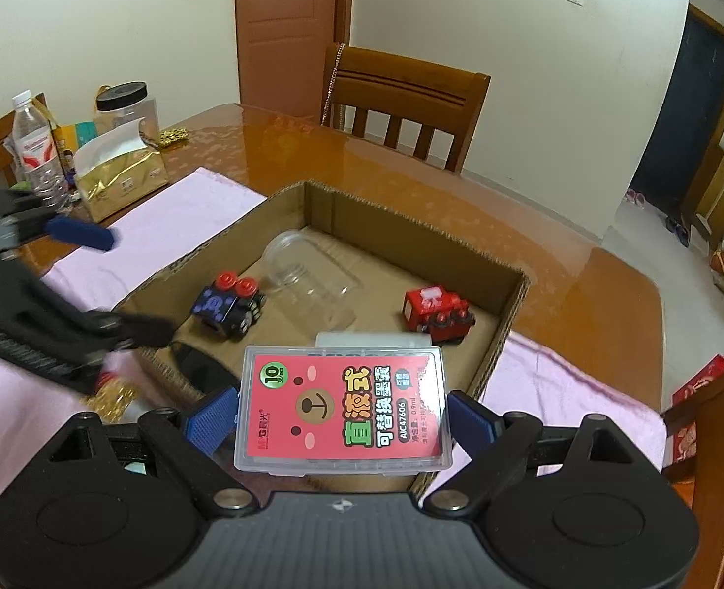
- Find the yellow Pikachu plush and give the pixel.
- I can't spot any yellow Pikachu plush.
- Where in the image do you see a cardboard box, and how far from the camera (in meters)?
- column 512, row 310, 0.275 m
